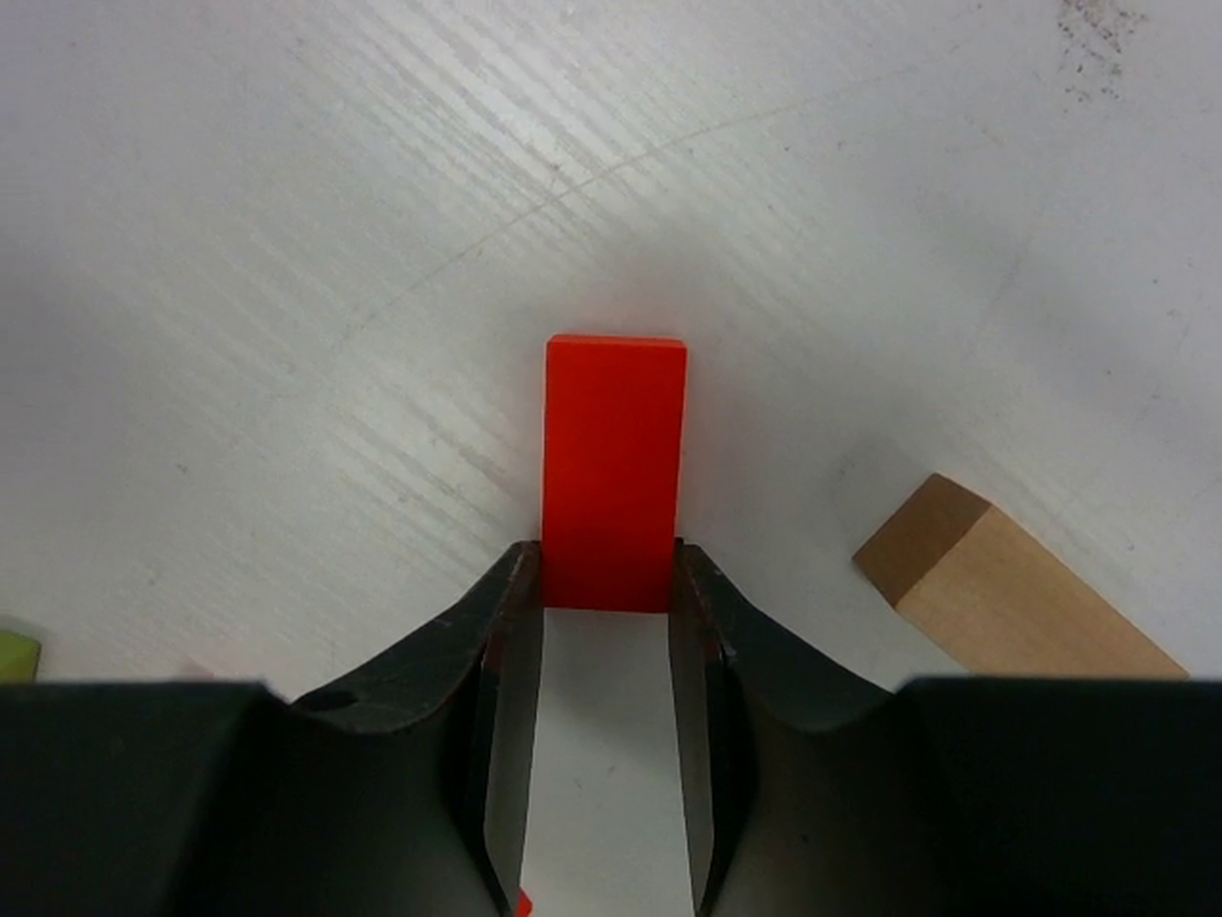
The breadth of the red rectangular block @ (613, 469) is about 2.4 cm.
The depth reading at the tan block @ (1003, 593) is 12.7 cm.
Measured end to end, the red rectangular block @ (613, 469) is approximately 5.1 cm.
